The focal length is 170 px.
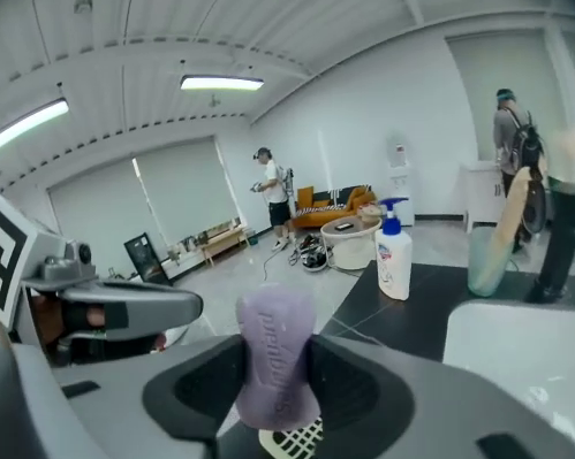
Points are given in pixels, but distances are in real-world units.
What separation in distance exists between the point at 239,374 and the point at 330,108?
3.278 m

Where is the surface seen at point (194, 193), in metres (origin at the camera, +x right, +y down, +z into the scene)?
(-1.825, -0.738, 3.145)

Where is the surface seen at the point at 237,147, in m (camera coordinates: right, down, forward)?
(-1.052, -1.800, 3.551)

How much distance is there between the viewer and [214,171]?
3.396 m

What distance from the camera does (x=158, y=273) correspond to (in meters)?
2.161

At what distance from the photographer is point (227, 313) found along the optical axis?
1.465 meters

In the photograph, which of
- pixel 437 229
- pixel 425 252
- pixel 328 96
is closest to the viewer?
pixel 425 252

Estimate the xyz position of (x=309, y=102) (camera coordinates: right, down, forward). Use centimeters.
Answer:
(39.9, -221.3, 271.2)

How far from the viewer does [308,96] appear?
8.765 ft

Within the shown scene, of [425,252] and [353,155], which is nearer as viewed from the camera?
[425,252]

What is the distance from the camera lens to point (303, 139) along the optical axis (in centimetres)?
307.4

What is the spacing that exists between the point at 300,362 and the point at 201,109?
3766 mm

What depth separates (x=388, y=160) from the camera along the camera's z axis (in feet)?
6.975

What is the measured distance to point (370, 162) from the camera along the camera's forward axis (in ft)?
8.049

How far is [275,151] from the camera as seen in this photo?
356.1cm

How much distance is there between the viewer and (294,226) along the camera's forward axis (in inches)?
126.53

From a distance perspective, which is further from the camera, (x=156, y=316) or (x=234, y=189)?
(x=234, y=189)

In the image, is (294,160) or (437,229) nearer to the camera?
(437,229)

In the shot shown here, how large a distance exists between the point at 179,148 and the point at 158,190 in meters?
0.906

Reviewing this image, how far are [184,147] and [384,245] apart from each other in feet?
12.561

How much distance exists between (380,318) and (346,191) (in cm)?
283.9

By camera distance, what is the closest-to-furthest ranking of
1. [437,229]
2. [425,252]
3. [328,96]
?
[425,252]
[437,229]
[328,96]

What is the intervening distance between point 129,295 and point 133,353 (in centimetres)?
6.3
